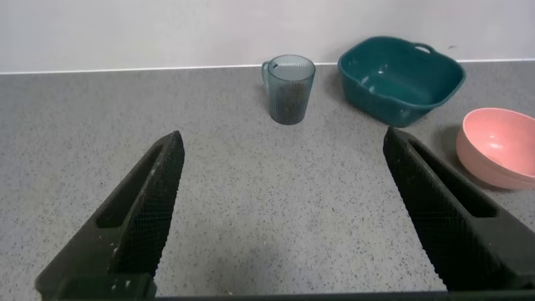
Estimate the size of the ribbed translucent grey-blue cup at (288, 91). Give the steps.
True size ≈ 13.0 cm
Edges: (288, 54), (288, 124)
Size in the image = 124 - 54 = 70 px
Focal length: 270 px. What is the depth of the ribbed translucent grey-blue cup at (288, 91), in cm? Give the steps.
Distance from the camera = focal length × true size / size in the image = 270 × 13.0 / 70 = 50.1 cm
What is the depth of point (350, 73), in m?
0.576
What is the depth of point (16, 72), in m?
0.663
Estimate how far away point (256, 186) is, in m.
0.440
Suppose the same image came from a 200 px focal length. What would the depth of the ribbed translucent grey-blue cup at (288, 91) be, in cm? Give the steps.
Distance from the camera = focal length × true size / size in the image = 200 × 13.0 / 70 = 37.1 cm
